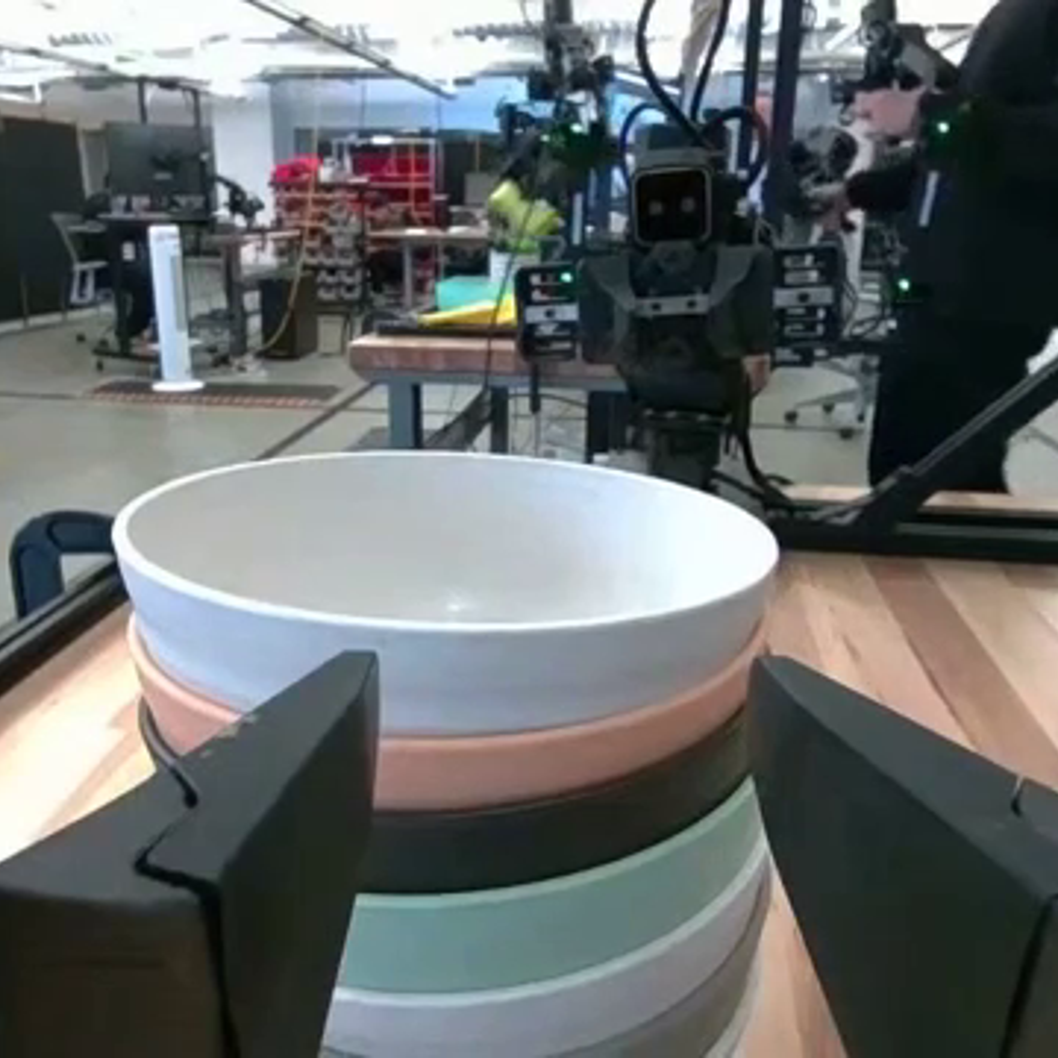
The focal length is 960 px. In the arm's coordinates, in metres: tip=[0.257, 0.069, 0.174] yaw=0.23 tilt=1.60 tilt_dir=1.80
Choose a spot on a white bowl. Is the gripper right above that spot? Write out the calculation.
White bowl: at (551, 586)
Spot straight below the gripper: below the picture
Offset right in the picture ≈ 0.007 m
Offset up in the picture ≈ 0.174 m
Picture right, in the arm's axes = (cos(yaw), sin(yaw)) = (cos(0.23), sin(0.23)) = (0.974, 0.228)
Picture up, in the arm's axes = (-sin(yaw), cos(yaw)) = (-0.228, 0.974)
Move = offset right × picture right + offset up × picture up = 0.007 × (0.974, 0.228) + 0.174 × (-0.228, 0.974) = (-0.033, 0.171) m
Goal = tip + move = (0.257, 0.069) + (-0.033, 0.171) = (0.224, 0.240) m
Distance to move = √((-0.033)² + 0.171²) = 0.174 m
Lined up (within 0.02 m)? 0.174 ≥ 0.02, so no
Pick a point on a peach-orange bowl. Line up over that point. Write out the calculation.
Peach-orange bowl: at (492, 768)
Spot straight below the gripper: below the picture
Offset right in the picture ≈ -0.011 m
Offset up in the picture ≈ 0.059 m
Picture right, in the arm's axes = (cos(yaw), sin(yaw)) = (cos(0.23), sin(0.23)) = (0.974, 0.228)
Picture up, in the arm's axes = (-sin(yaw), cos(yaw)) = (-0.228, 0.974)
Move = offset right × picture right + offset up × picture up = -0.011 × (0.974, 0.228) + 0.059 × (-0.228, 0.974) = (-0.024, 0.055) m
Goal = tip + move = (0.257, 0.069) + (-0.024, 0.055) = (0.233, 0.124) m
Distance to move = √((-0.024)² + 0.055²) = 0.060 m
Lined up already (within 0.02 m)? 0.060 ≥ 0.02, so no
